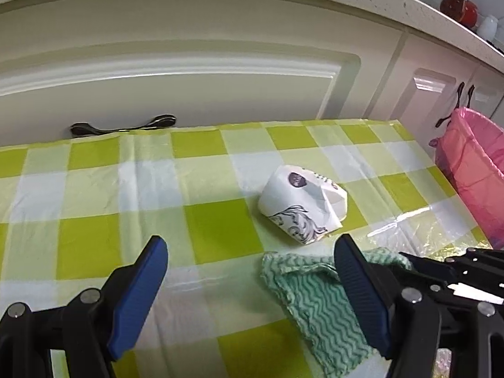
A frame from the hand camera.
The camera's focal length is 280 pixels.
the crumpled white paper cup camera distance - 0.21 m.
